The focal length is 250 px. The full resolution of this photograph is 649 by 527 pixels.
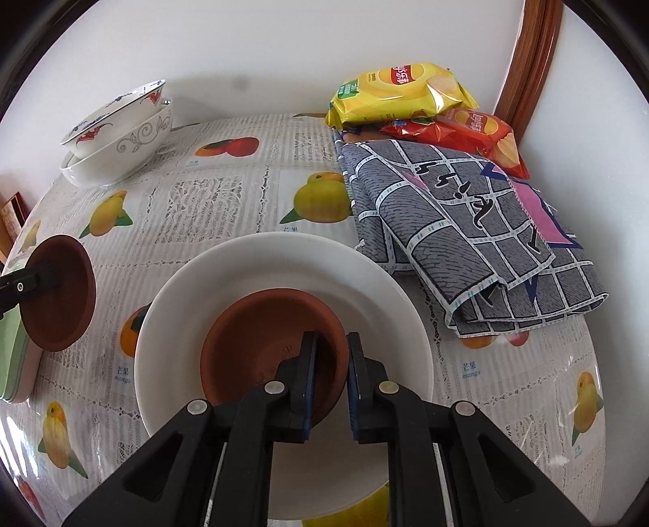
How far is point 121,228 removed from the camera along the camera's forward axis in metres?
0.188

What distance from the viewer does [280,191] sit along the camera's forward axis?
223 millimetres

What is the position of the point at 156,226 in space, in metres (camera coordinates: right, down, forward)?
(-0.165, -0.048, 0.193)

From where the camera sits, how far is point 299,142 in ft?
0.932

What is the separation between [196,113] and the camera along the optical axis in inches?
12.53

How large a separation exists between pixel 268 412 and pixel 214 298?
0.065 meters

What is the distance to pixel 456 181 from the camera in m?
0.195

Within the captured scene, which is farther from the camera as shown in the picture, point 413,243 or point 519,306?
point 519,306

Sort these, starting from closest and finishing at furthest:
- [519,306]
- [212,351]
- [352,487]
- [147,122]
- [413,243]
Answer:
[352,487] < [212,351] < [413,243] < [519,306] < [147,122]

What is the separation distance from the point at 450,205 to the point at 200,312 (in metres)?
0.198

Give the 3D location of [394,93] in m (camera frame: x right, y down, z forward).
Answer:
(0.077, -0.217, 0.231)

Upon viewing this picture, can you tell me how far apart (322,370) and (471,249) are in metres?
0.098

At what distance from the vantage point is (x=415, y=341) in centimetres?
9.8

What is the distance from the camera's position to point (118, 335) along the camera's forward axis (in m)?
0.135

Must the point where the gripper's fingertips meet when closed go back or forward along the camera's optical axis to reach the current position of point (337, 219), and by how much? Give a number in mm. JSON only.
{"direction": "forward", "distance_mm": 82}

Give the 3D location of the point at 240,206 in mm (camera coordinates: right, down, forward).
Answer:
(-81, -64, 211)

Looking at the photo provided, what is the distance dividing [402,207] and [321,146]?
19.0 centimetres

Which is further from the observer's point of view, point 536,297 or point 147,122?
point 147,122

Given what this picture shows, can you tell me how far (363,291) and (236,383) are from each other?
0.076 meters

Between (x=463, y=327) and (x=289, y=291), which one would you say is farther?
(x=463, y=327)

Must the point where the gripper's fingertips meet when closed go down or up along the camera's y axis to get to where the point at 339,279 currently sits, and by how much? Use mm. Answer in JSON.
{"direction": "up", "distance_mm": 35}

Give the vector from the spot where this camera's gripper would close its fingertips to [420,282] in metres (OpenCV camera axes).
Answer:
(0.067, -0.032, 0.050)

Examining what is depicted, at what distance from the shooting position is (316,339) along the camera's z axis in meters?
0.108

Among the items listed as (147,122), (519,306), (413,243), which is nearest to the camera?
(413,243)

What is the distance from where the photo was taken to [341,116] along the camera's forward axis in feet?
0.871

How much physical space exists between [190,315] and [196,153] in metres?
0.262

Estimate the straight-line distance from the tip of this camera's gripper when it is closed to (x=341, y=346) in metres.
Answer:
0.030
